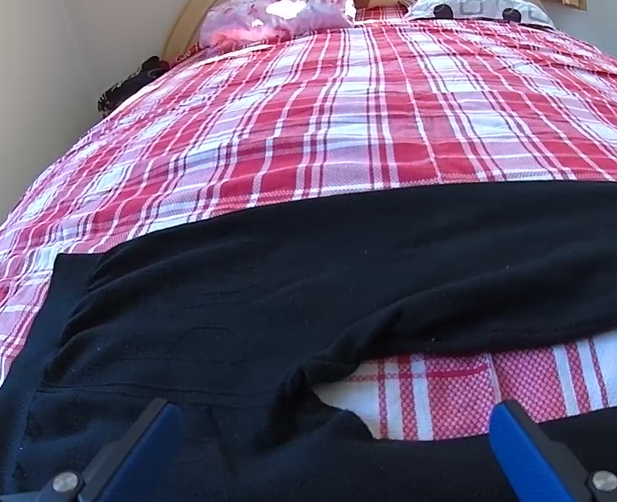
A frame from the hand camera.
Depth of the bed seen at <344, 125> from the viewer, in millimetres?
405 millimetres or so.
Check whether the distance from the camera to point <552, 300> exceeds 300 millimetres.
no
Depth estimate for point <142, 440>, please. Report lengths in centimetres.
Depth: 7.9 centimetres.
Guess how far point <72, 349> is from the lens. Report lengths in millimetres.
That's 217 millimetres.
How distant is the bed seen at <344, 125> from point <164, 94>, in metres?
Around 0.616 metres, point to point.
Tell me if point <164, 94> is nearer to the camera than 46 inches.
yes
